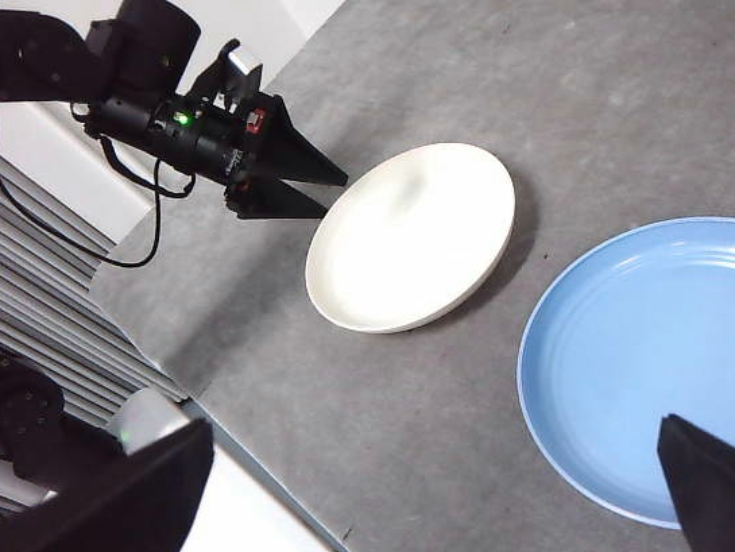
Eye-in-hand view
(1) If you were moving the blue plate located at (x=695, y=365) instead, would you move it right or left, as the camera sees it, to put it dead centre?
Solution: Left
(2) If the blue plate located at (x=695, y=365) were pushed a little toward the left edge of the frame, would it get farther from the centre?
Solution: No
